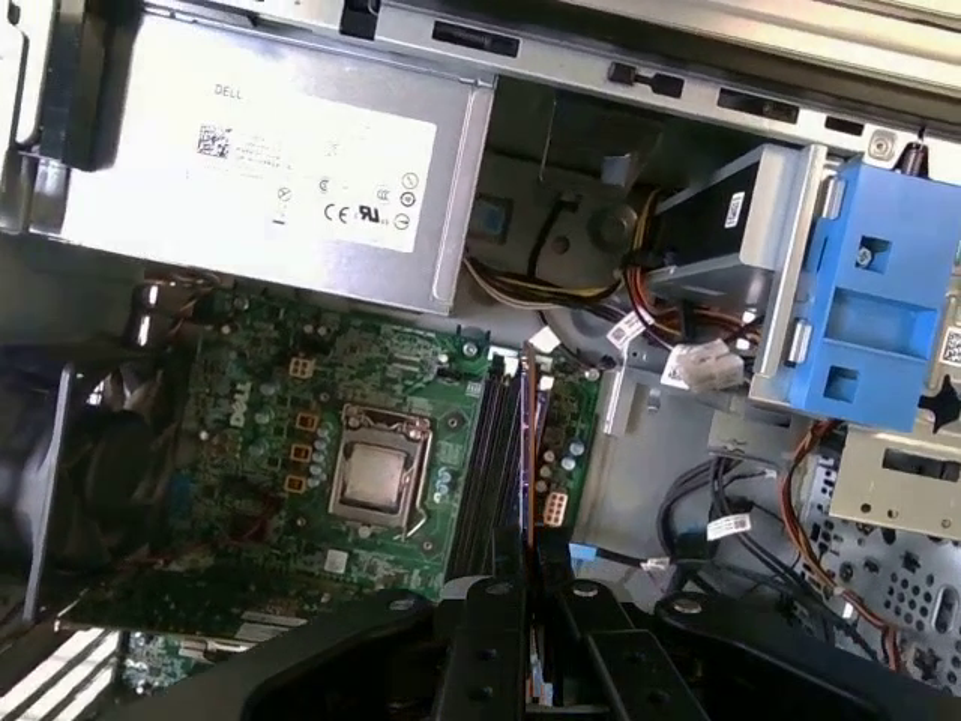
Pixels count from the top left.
[request] The processor socket: how wide?
[reply] 5.1 cm
[request] What's the depth to the processor socket?
[reply] 34.1 cm
